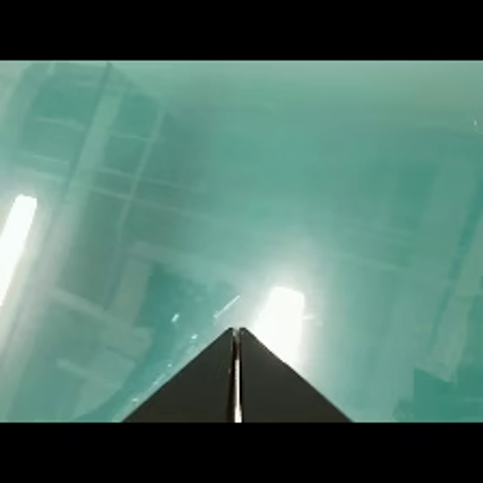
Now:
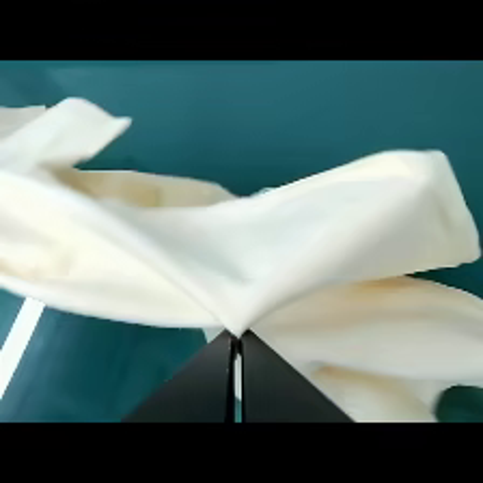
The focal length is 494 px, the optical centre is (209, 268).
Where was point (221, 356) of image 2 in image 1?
on the gripper
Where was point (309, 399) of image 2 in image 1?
on the gripper
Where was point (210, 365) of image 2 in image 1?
on the gripper
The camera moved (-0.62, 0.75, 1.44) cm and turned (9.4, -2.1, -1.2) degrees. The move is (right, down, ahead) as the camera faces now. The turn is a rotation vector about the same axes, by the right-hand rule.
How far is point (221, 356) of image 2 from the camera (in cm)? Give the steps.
In image 1: it moves with the camera, so can't triangulate
Estimated depth ≈ 14.1 cm
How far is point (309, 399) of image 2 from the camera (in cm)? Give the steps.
In image 1: it moves with the camera, so can't triangulate
Estimated depth ≈ 11.4 cm
